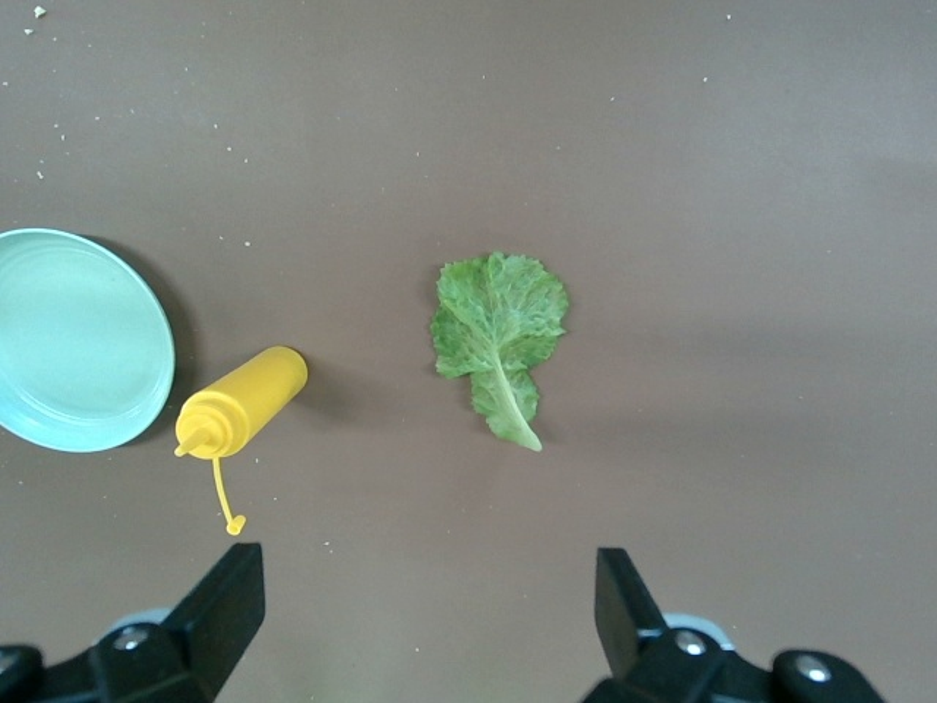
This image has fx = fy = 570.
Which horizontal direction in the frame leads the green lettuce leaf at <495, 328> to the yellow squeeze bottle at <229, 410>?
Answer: Left.
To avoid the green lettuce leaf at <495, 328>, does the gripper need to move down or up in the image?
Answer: Down.
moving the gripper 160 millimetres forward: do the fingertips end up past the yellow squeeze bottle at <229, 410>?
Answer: Nope.
